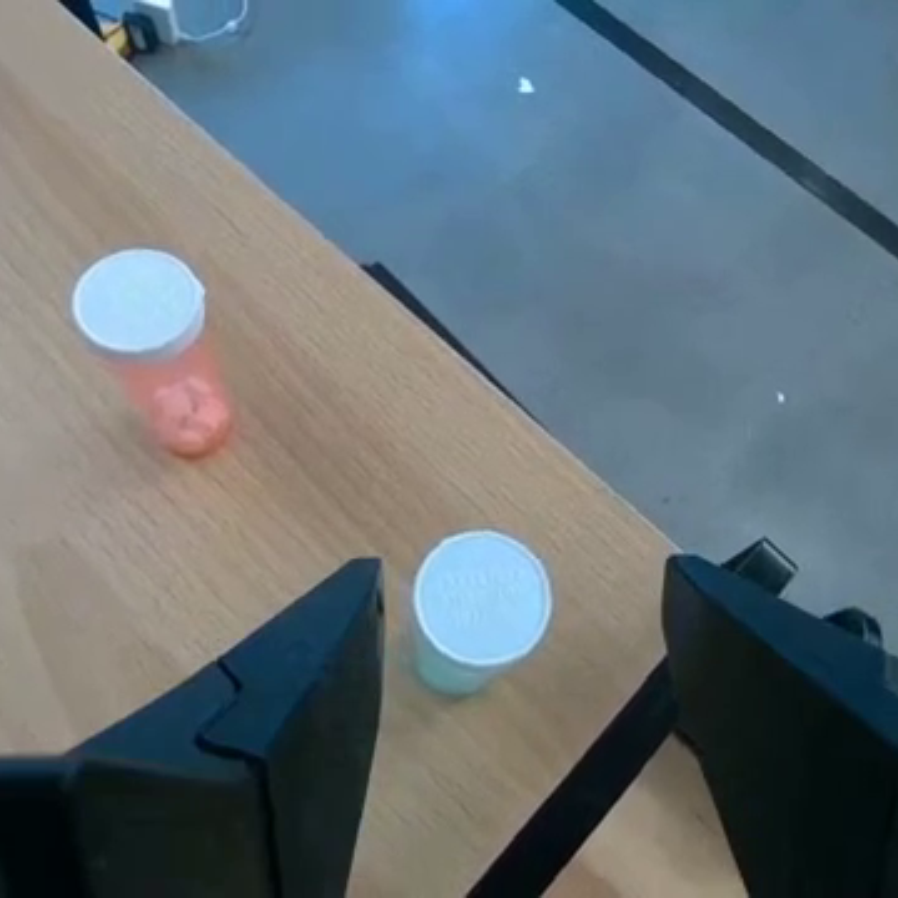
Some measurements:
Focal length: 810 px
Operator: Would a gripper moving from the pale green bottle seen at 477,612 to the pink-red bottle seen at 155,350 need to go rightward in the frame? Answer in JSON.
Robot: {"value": "no"}
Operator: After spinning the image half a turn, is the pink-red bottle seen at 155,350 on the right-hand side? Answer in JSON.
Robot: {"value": "yes"}
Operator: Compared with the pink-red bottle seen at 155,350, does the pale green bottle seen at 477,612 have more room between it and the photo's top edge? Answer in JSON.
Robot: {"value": "yes"}
